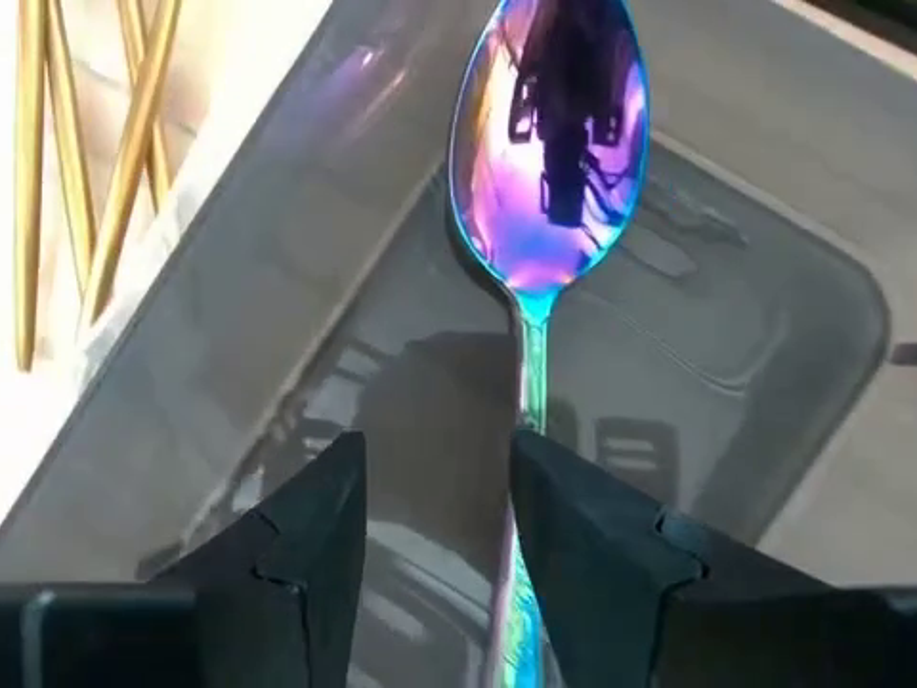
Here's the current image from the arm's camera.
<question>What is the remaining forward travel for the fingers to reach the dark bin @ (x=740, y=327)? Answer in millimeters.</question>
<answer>Roughly 51 mm</answer>
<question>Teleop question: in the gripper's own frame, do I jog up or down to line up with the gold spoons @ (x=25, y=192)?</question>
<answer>Up</answer>
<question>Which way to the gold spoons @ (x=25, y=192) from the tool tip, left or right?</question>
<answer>Left</answer>
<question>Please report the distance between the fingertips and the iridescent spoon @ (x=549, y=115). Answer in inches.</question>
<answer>Roughly 2.7 in</answer>
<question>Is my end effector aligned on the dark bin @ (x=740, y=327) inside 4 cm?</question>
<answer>Nope</answer>
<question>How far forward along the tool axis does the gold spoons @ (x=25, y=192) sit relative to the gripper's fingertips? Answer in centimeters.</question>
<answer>Roughly 8.6 cm</answer>
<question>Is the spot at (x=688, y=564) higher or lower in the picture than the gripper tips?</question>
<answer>Lower</answer>
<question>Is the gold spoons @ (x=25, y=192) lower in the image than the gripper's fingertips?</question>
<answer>Nope</answer>
